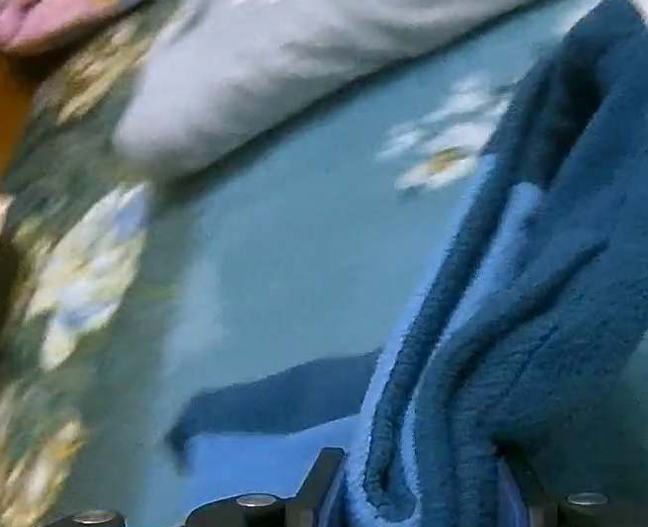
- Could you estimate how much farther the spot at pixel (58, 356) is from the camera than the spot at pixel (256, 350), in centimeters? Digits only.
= 19.4
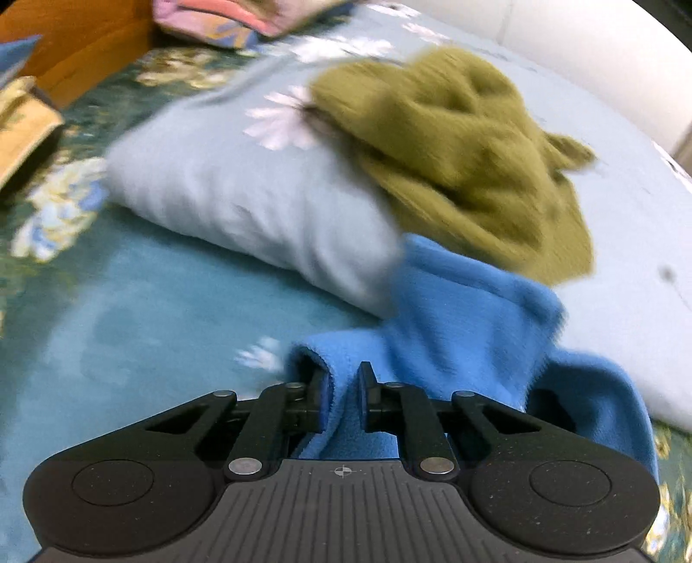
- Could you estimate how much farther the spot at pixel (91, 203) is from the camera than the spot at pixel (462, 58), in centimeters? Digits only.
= 11.1
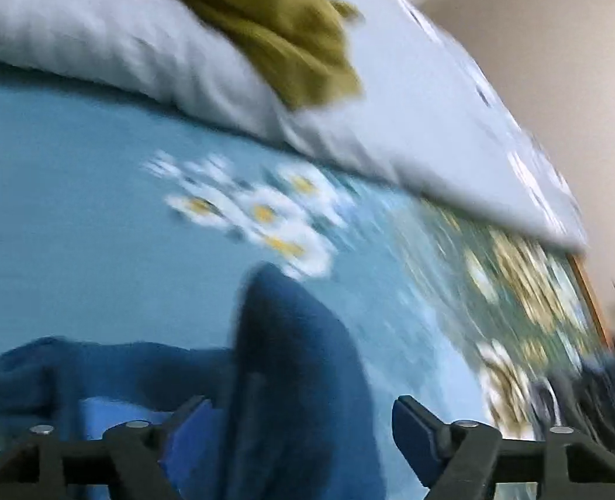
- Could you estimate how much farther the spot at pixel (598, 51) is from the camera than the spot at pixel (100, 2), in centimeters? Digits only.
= 171.7
